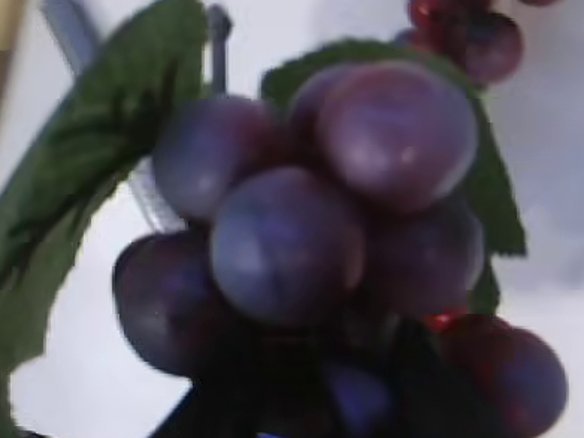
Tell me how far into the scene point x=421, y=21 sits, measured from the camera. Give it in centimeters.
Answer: 19.5
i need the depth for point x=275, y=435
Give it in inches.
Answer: 3.5
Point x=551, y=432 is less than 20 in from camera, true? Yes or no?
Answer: yes
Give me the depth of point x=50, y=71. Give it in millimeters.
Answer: 294
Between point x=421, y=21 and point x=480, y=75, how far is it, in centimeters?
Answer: 2.2
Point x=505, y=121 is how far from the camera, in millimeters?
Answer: 218
